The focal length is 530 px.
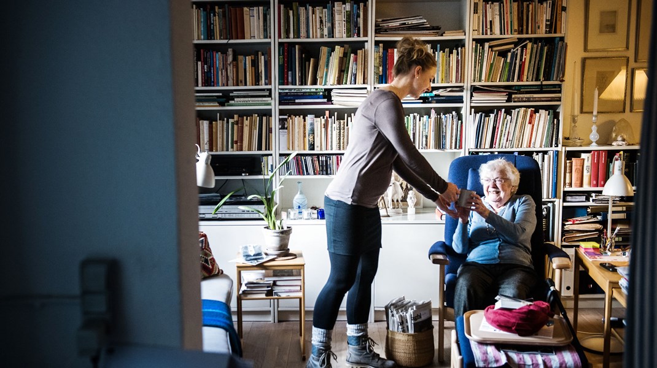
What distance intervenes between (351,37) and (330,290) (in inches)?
70.9

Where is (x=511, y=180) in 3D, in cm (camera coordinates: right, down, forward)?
(98, -2, 282)

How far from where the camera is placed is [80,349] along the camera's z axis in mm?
1057

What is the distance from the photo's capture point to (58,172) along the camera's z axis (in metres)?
1.10

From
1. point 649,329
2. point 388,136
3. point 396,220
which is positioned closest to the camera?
point 649,329

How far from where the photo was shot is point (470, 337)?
206 cm

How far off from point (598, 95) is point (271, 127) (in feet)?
7.73

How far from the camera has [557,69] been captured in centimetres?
355

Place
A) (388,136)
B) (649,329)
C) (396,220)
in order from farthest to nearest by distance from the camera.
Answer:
1. (396,220)
2. (388,136)
3. (649,329)

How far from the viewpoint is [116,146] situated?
110cm

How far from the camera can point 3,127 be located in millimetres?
1083

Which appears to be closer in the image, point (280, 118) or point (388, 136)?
point (388, 136)

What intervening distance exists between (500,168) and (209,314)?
5.38 ft

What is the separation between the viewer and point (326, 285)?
8.49ft

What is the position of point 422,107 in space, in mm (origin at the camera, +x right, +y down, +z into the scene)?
(672, -549, 3805)

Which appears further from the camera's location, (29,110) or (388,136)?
(388,136)

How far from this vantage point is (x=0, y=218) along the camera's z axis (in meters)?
1.10

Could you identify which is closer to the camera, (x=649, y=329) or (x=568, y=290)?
(x=649, y=329)

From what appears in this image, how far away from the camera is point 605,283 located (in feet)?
8.35

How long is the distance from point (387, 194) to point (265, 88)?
43.9 inches

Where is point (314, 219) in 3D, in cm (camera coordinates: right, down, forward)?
(-10, 24, 356)

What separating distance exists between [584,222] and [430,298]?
1246 millimetres

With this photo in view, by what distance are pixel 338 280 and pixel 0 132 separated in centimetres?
170
